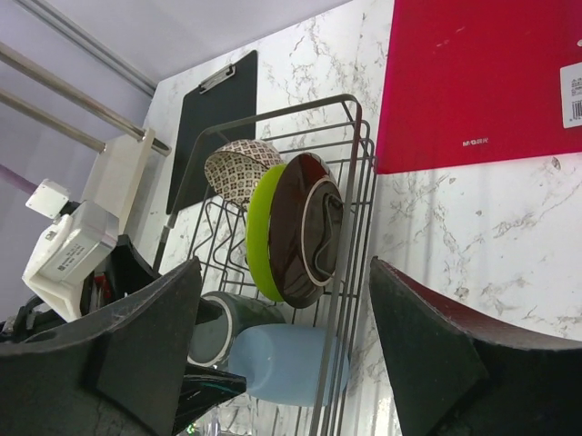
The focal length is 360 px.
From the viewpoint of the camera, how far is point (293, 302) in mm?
341

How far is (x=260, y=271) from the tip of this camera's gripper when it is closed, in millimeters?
192

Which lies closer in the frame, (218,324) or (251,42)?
(218,324)

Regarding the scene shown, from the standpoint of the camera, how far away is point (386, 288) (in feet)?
0.409

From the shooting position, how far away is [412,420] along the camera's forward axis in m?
0.101

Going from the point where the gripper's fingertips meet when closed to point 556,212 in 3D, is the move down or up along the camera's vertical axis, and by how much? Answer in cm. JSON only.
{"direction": "up", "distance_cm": 2.7}

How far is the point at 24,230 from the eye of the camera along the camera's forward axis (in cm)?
71.4

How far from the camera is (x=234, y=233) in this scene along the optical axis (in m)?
0.551

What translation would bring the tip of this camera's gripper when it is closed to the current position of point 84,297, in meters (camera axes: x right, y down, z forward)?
(-0.129, 0.030, 0.077)

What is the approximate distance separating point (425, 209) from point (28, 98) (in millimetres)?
779

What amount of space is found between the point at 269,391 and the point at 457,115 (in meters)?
0.354

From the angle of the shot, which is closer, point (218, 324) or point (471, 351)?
point (471, 351)

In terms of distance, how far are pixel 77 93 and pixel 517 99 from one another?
0.653 meters

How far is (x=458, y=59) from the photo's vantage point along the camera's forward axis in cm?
43.1

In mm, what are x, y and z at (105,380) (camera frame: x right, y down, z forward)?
(-38, 33, 72)

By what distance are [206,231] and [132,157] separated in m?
0.251

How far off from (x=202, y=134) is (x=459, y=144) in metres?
0.329

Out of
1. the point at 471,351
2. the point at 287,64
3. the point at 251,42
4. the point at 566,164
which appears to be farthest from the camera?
the point at 251,42

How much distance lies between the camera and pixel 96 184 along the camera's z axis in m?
0.754

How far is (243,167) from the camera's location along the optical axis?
0.466m

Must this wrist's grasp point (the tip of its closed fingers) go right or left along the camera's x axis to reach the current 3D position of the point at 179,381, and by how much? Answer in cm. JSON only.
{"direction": "left", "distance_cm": 3.6}

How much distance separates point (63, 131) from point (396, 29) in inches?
26.50

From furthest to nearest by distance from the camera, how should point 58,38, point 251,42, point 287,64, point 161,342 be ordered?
point 58,38
point 251,42
point 287,64
point 161,342

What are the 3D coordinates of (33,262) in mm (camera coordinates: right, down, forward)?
(-145, 25, 199)

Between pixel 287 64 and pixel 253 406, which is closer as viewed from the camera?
pixel 253 406

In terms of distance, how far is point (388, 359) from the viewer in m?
0.124

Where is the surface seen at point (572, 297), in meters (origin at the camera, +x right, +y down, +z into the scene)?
(0.235, 0.065, 0.292)
